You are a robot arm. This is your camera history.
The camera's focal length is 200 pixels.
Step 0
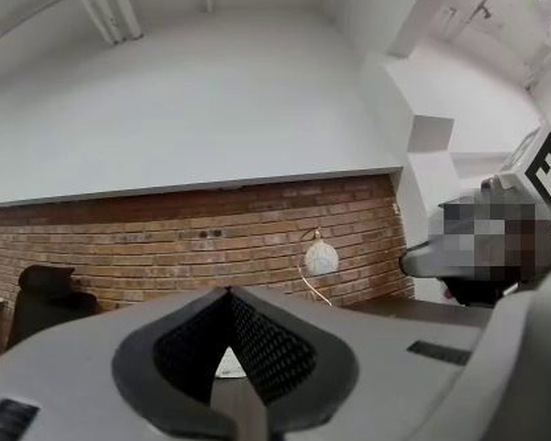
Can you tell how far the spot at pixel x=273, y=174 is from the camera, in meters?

It's 0.934 meters away.

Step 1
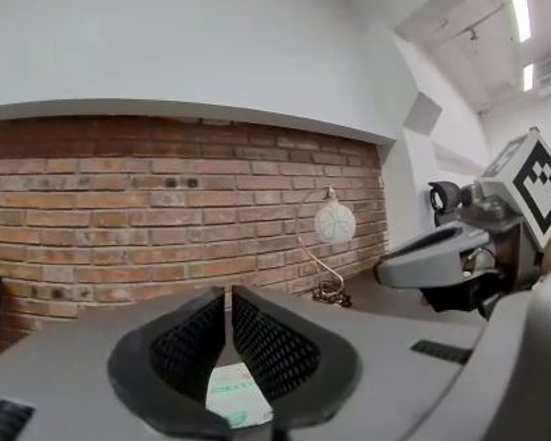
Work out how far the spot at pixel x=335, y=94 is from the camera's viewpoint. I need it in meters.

0.812 meters or so.

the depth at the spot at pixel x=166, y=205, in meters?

About 0.578 meters.

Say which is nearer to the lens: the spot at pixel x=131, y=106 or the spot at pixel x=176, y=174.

It's the spot at pixel x=131, y=106.

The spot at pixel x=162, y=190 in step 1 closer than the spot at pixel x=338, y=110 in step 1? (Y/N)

Y

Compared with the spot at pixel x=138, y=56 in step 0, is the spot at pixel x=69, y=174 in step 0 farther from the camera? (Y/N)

N

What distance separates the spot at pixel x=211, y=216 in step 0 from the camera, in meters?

That's 0.981 meters.

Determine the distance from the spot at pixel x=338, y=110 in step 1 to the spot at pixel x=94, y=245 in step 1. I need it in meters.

Roughly 1.072 meters.

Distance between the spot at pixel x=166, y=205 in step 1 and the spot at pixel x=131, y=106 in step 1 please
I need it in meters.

0.340 meters

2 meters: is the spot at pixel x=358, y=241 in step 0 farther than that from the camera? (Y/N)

N

